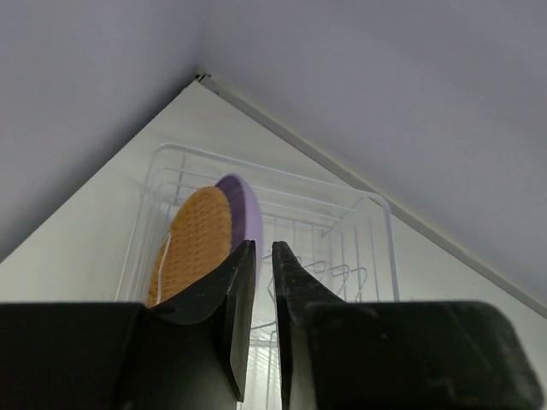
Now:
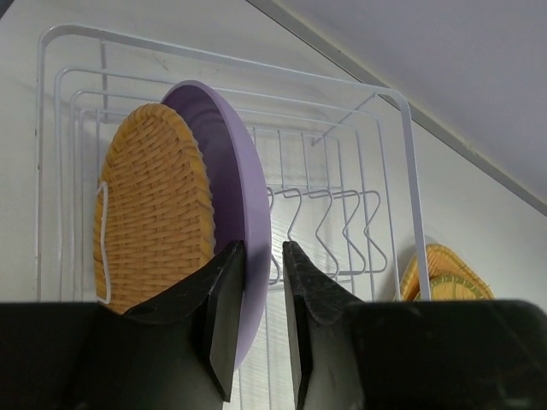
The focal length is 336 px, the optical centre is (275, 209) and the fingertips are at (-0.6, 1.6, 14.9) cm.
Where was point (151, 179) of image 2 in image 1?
[198, 234]
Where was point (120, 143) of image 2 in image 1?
[183, 213]
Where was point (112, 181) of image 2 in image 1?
[173, 239]
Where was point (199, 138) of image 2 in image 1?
[231, 207]
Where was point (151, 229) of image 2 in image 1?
[192, 267]
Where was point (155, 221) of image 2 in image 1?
[196, 262]
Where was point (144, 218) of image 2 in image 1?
[189, 260]
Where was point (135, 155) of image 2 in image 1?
[191, 220]
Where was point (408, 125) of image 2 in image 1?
[388, 218]
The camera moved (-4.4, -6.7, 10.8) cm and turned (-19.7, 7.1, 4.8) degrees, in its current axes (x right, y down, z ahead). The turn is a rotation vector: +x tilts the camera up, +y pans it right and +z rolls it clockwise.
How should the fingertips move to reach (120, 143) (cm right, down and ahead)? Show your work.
Same point in image 1: (183, 213)
Lens distortion: small
With the camera's turn undone = (183, 213) rotated by (19.7, -7.1, -4.8) degrees = (125, 101)
Shift in y = 101 − 143 = -42 px
Pixels from centre = 101 − 209 = -108 px
Depth = (focal length × move down − pixels from centre × move ahead) ÷ shift = (336 × (-6.7) − (-108) × 10.8) ÷ (-42) = (-2251.2 − (-1166.4)) ÷ (-42) = -1084.8 ÷ (-42) = 25.8 cm
Right of the camera ≈ -12.0 cm
Down from the camera ≈ -5.2 cm
From the fingertips = (right, down, depth) − fingertips = (-12.0, -5.2, 25.8) − (-0.6, 1.6, 14.9) = (-11.4, -6.8, 10.9) cm
Between the fingers? no
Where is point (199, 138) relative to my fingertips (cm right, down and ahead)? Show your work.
Same point in image 1: (231, 207)
Lens distortion: small
With the camera's turn undone = (231, 207) rotated by (19.7, -7.1, -4.8) degrees = (178, 91)
Shift in y = 91 − 138 = -47 px
Pixels from centre = 91 − 209 = -118 px
Depth = (focal length × move down − pixels from centre × move ahead) ÷ shift = (336 × (-6.7) − (-118) × 10.8) ÷ (-47) = (-2251.2 − (-1274.4)) ÷ (-47) = -976.8 ÷ (-47) = 20.8 cm
Right of the camera = (x − centre x) × depth ÷ focal length = (199 − 275) × 20.8 ÷ 336 = -4.7 cm
Down from the camera = (y − centre y) × depth ÷ focal length = (138 − 209) × 20.8 ÷ 336 = -4.4 cm
From the fingertips = (right, down, depth) − fingertips = (-4.7, -4.4, 20.8) − (-0.6, 1.6, 14.9) = (-4.1, -6.0, 5.9) cm
Between the fingers? no
